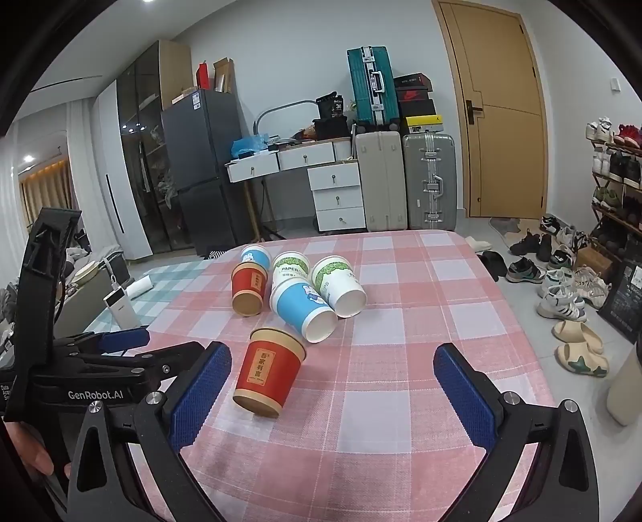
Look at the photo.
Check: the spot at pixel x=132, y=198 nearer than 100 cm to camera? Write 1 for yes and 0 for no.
0

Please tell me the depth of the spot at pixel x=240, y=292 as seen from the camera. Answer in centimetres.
38.3

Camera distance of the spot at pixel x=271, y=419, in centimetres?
23.4

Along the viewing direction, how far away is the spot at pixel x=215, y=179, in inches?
66.5

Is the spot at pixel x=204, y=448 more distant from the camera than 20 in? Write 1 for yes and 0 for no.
0

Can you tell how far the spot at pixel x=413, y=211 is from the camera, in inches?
62.4

